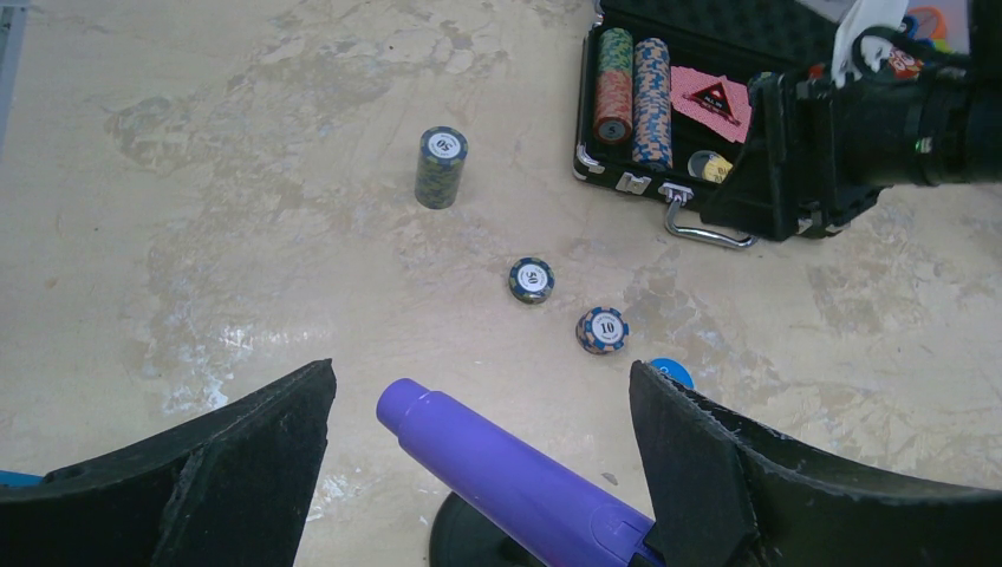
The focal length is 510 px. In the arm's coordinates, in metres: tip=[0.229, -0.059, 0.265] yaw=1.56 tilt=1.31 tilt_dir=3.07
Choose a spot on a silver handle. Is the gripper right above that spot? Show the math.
Silver handle: pixel (701, 236)
Where the gripper would land: (455, 420)
Offset right in the picture ≈ 0.259 m
Offset up in the picture ≈ 0.229 m
Picture right, in the arm's axes = (cos(yaw), sin(yaw)) = (cos(1.56), sin(1.56)) = (0.011, 1.000)
Picture up, in the arm's axes = (-sin(yaw), cos(yaw)) = (-1.000, 0.011)
Move = offset right * picture right + offset up * picture up = 0.259 * (0.011, 1.000) + 0.229 * (-1.000, 0.011) = (-0.226, 0.262) m
Goal = tip + move = (0.229, -0.059) + (-0.226, 0.262) = (0.003, 0.203) m
Distance to move = sqrt((-0.226)^2 + 0.262^2) = 0.346 m
Lined up (within 0.02 m)? 0.346 >= 0.02, so no
